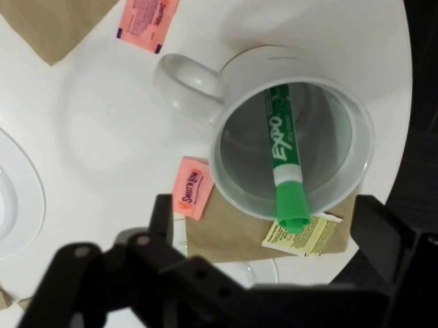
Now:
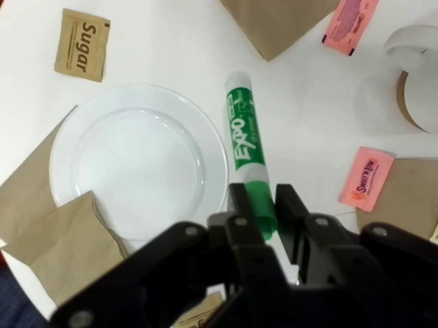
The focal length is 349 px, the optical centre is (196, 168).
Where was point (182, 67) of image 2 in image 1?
out of view
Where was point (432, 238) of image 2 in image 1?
[264, 241]
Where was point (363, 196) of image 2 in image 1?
[189, 205]
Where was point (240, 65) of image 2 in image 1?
[21, 69]
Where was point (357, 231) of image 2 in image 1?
[187, 237]
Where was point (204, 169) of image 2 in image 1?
[10, 184]
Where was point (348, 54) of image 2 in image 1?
[155, 51]
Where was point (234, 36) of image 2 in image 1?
[3, 31]
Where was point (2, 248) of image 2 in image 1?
out of view
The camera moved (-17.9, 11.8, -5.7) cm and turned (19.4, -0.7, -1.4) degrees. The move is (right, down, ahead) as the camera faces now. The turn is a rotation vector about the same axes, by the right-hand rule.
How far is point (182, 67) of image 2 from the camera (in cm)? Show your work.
Match in image 1: out of view, so can't triangulate
Depth ≈ 34.9 cm
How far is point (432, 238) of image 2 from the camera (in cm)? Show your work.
Match in image 1: (264, 241)
Lens distortion: small
Corrected for the turn = (264, 241) rotated by (-19.4, 0.7, 1.4) degrees = (275, 382)
Disparity in x = 275 - 432 = -157 px
Pixels from centre = 275 - 196 = 79 px
Depth = (focal length × move right - pixels from centre × move ahead) / disparity = (349 × (-17.9) - 79 × (-5.7)) / (-157) = (-6247.1 - (-450.3)) / (-157) = -5796.8 / (-157) = 36.9 cm
